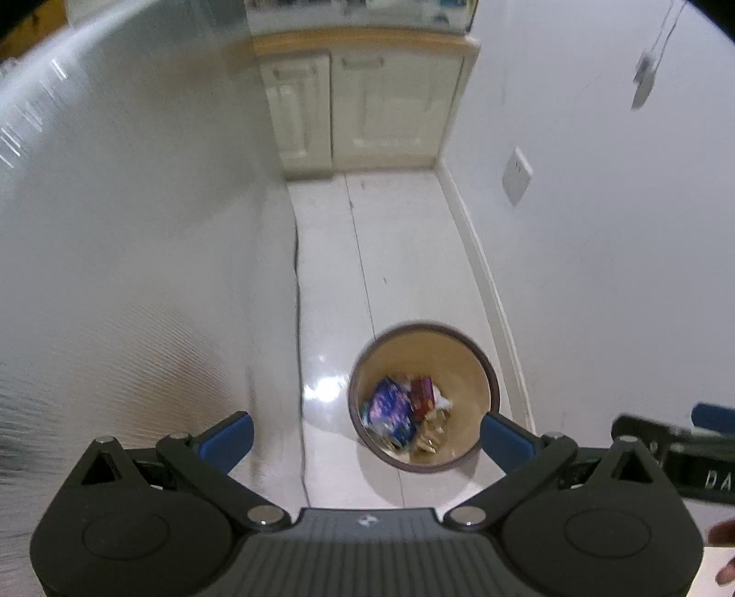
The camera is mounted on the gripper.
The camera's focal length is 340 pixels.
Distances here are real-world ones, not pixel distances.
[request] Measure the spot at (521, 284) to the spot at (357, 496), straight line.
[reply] ~0.599 metres
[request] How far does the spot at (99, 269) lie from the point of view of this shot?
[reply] ~0.139 metres
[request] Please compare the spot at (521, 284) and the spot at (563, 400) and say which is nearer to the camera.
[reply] The spot at (563, 400)
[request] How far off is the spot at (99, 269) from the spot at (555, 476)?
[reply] ~0.213 metres
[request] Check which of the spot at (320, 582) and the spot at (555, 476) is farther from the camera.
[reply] The spot at (555, 476)
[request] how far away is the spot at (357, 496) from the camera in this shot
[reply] ~0.705 metres
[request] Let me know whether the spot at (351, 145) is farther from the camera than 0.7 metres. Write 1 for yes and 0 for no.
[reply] 1
